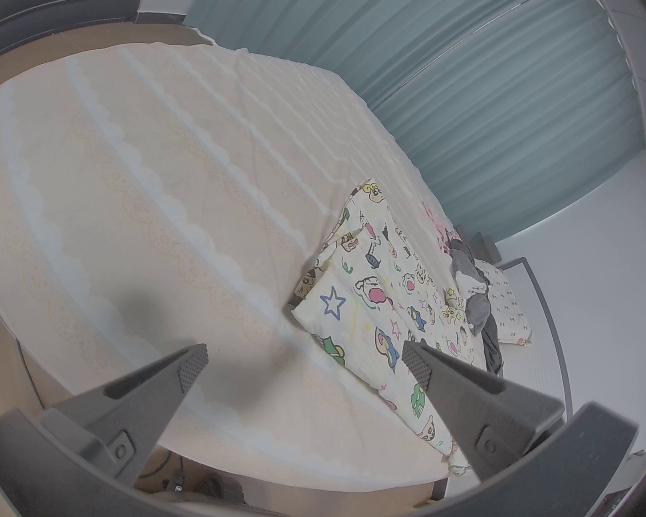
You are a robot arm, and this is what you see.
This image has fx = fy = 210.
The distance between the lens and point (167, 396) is 2.2 inches.
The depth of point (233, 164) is 7.0 inches.
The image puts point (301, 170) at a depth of 10.2 inches.
